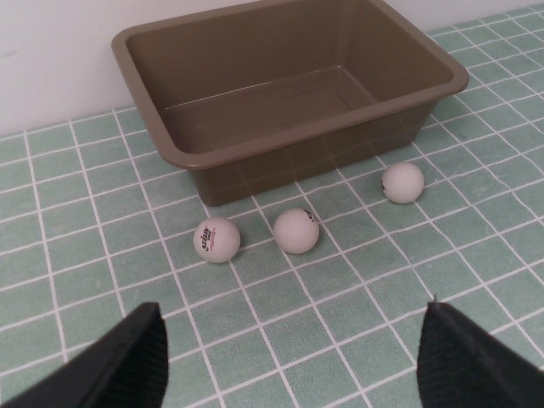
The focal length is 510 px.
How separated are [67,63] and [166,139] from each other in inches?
7.78

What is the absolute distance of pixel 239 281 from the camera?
433 millimetres

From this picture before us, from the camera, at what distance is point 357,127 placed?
1.529 feet

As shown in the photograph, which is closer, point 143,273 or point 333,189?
point 143,273

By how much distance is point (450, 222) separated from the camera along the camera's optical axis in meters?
0.482

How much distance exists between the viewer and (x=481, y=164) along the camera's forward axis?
1.773 ft

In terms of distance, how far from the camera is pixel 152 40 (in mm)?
539

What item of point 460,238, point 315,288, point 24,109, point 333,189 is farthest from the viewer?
point 24,109

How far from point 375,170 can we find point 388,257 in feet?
0.376

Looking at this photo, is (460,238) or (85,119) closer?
(460,238)

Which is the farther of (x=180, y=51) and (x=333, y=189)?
(x=180, y=51)

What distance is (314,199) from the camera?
0.500 m

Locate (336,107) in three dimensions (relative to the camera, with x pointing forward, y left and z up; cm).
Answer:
(59.9, -7.6, 11.3)

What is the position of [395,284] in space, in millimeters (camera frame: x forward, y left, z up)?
(433, -105, -68)

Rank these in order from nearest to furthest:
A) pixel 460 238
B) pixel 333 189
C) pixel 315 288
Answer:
pixel 315 288 → pixel 460 238 → pixel 333 189

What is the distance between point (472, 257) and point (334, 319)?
5.67 inches

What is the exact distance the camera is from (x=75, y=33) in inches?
20.59

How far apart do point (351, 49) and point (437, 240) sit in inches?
11.27

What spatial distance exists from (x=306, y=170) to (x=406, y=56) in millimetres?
175

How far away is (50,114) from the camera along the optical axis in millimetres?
570

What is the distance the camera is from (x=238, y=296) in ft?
1.384

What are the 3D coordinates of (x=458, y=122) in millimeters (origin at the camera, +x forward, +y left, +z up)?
(590, -215, 94)

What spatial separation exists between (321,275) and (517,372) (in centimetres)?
35.6
